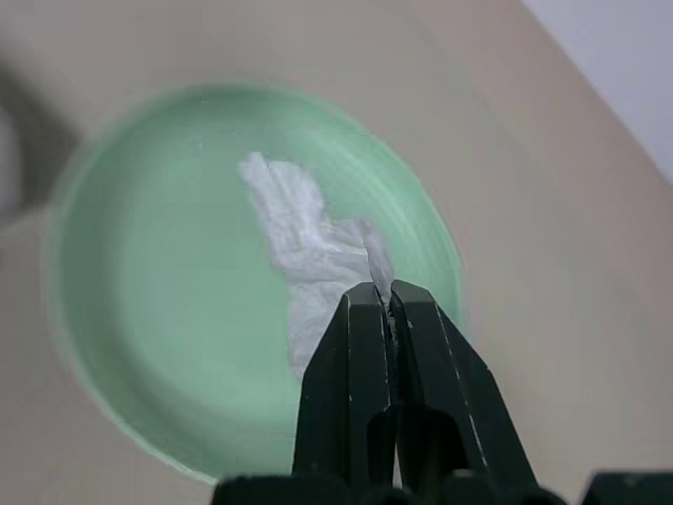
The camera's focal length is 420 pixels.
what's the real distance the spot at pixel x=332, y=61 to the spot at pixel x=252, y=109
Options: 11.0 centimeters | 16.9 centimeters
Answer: 11.0 centimeters
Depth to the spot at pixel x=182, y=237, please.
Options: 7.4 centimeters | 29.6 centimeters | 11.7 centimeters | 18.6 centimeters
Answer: 18.6 centimeters
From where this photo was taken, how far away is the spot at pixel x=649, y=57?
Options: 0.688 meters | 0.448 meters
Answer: 0.448 meters
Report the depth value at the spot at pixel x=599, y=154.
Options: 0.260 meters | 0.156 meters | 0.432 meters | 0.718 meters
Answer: 0.432 meters
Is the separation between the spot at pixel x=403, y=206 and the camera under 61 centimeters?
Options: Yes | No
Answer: Yes
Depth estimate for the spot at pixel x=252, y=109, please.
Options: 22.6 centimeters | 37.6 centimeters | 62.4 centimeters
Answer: 22.6 centimeters
